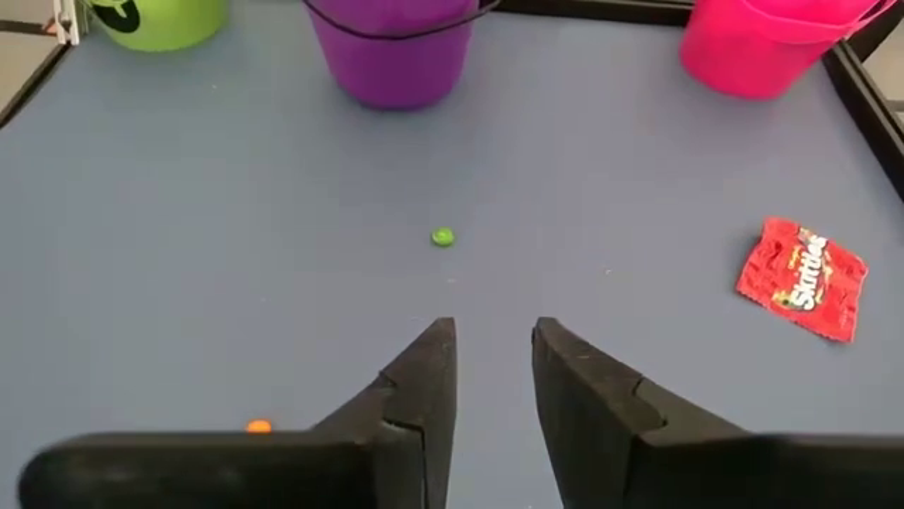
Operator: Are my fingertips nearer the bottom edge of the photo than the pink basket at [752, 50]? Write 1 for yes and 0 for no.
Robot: 1
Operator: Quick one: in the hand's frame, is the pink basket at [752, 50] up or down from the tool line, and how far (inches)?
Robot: 3.3 in up
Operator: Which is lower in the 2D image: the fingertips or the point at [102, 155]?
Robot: the fingertips
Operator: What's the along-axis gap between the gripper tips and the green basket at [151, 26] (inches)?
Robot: 13.3 in
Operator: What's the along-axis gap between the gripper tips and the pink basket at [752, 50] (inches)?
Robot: 13.0 in
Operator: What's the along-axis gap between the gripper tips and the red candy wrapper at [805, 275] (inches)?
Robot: 7.7 in
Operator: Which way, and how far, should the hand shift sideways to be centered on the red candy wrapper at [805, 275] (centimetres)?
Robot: 23.4 cm to the right
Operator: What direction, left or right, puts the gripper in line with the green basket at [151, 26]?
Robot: left
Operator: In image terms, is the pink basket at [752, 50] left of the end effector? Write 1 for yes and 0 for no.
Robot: 0
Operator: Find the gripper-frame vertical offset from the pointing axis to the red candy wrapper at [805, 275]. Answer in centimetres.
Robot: 6.7 cm down
